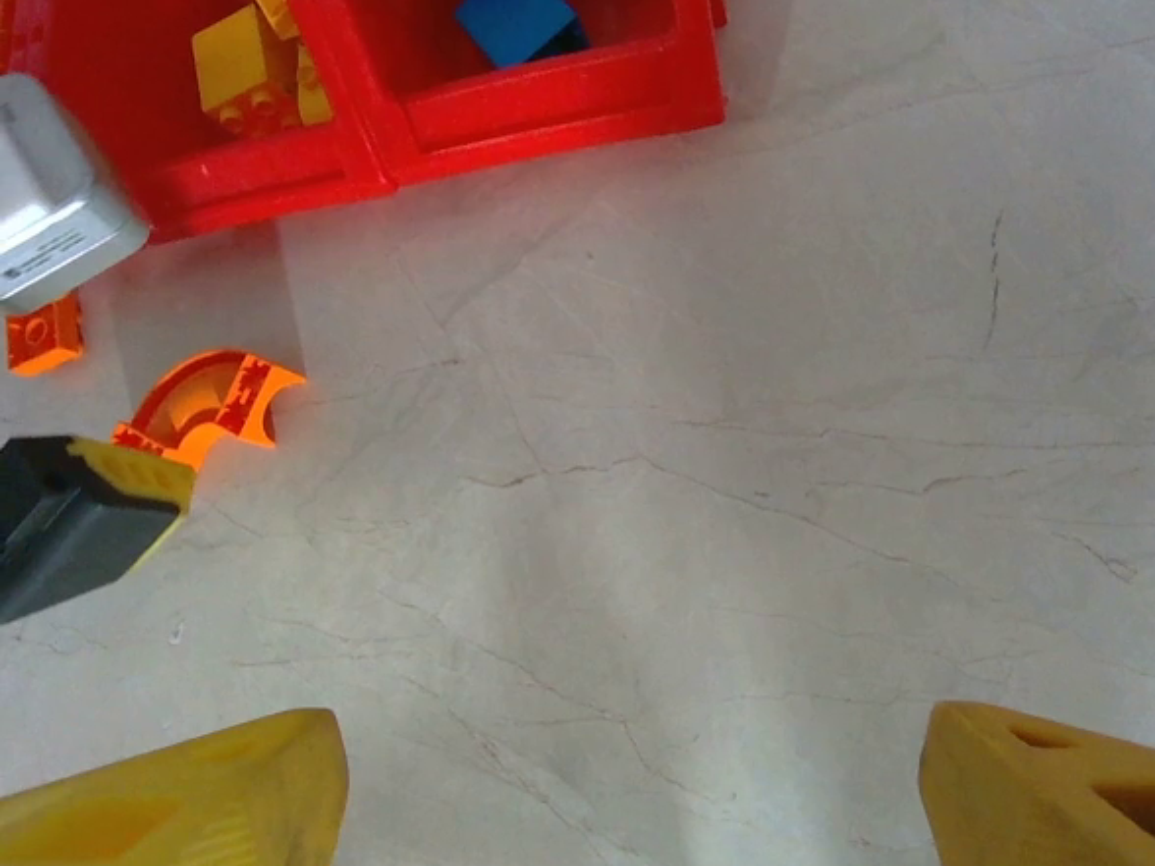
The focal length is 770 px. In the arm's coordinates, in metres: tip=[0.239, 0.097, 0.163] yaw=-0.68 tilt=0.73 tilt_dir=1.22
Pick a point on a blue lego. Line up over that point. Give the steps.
Blue lego: at (517, 22)
Going straight down, the gripper lands at: (770, 678)
Gap right in the picture ≈ -0.069 m
Gap up in the picture ≈ 0.219 m
Picture right, in the arm's axes = (cos(yaw), sin(yaw)) = (cos(-0.68), sin(-0.68)) = (0.778, -0.629)
Picture up, in the arm's axes = (-sin(yaw), cos(yaw)) = (0.629, 0.778)
Move = gap right · picture right + gap up · picture up = -0.069 · (0.778, -0.629) + 0.219 · (0.629, 0.778) = (0.084, 0.214) m
Target = tip + move = (0.239, 0.097) + (0.084, 0.214) = (0.323, 0.311) m
Distance to move = √(0.084² + 0.214²) = 0.230 m
Lined up before the move (within 0.02 m)? 0.230 ≥ 0.02, so no
